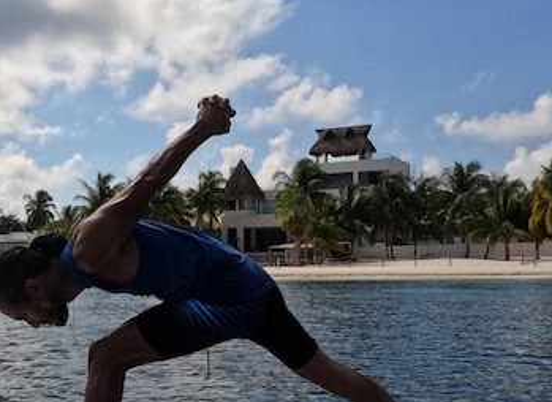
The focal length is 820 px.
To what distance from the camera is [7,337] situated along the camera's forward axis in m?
21.4

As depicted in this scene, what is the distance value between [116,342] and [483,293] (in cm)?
3749

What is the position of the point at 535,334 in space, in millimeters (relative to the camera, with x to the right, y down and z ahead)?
(6202, 3270, 20369)

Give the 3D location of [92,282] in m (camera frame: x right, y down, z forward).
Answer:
(-0.93, 0.41, 4.08)

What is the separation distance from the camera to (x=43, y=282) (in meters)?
4.05

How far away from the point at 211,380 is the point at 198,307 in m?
9.20

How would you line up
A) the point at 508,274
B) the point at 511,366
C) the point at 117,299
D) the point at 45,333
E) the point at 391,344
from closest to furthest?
the point at 511,366
the point at 391,344
the point at 45,333
the point at 117,299
the point at 508,274

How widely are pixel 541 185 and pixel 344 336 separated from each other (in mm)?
52739

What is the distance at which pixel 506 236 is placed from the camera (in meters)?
71.9

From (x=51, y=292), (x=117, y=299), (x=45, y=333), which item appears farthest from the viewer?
(x=117, y=299)

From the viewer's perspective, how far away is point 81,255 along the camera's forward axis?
396cm

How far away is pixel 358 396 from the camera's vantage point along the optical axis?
4.71 meters

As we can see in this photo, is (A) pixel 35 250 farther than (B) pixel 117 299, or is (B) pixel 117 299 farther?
(B) pixel 117 299

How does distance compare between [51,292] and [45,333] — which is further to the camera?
[45,333]

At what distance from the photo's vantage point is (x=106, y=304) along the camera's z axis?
40.8 m

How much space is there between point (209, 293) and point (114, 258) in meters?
0.61

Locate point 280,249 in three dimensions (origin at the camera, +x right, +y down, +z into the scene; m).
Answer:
(0.37, 4.77, 80.11)

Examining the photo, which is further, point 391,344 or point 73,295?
point 391,344

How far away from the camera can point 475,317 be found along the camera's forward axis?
26143 mm

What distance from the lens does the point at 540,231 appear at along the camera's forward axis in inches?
2831

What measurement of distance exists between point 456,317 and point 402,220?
5529 cm

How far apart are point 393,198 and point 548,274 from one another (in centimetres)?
2790

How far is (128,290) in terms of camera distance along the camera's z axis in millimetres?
4176
